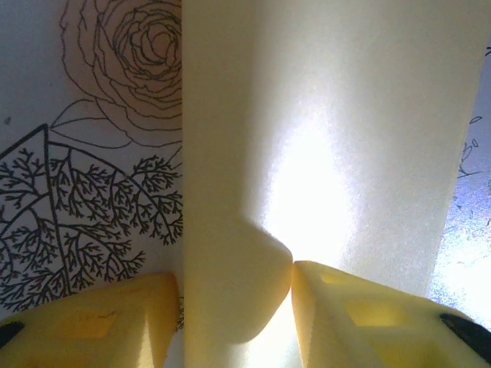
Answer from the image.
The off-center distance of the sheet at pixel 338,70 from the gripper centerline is 2.5 cm to the right.
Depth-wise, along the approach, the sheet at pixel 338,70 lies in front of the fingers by 1.3 cm.
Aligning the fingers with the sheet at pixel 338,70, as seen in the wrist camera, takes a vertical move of 5.3 cm up.
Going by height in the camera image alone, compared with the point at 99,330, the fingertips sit higher.
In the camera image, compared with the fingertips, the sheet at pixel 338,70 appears higher.
